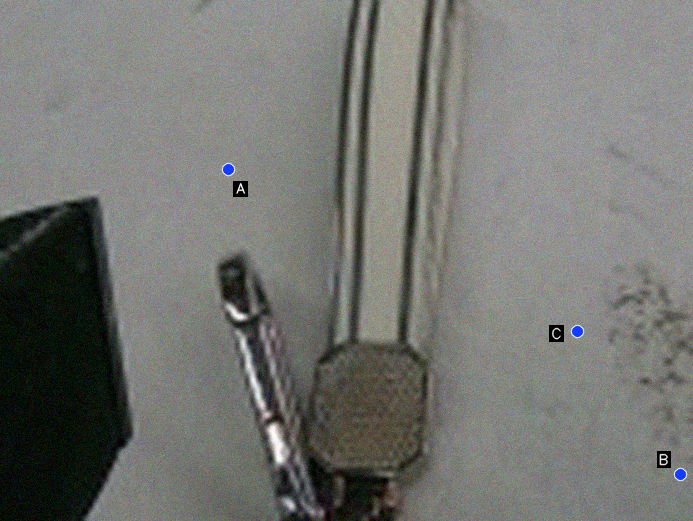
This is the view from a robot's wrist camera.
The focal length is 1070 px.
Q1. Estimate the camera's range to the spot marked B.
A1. 14.3 centimetres

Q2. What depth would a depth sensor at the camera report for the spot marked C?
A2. 15.7 centimetres

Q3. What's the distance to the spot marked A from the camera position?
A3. 18.3 centimetres

